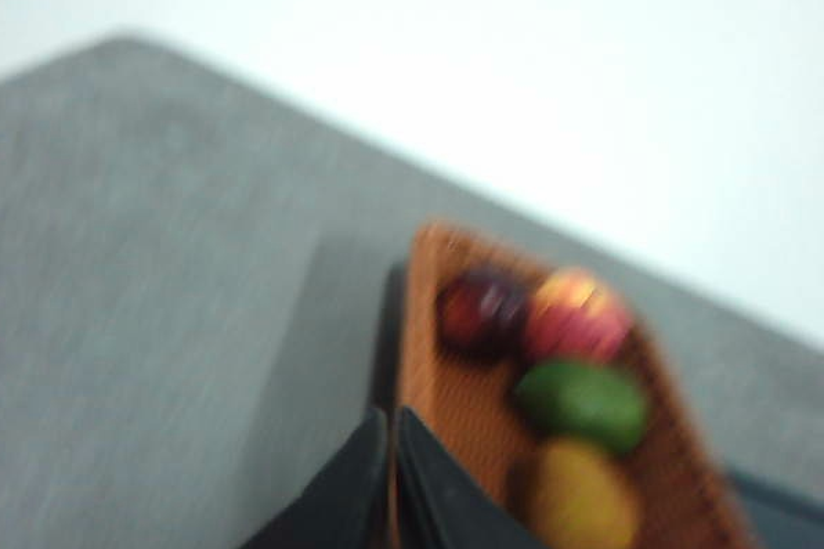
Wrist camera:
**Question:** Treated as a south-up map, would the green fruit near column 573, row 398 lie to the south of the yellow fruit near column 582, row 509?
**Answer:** Yes

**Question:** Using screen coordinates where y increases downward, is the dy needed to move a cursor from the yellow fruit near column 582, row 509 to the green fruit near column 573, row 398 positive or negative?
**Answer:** Negative

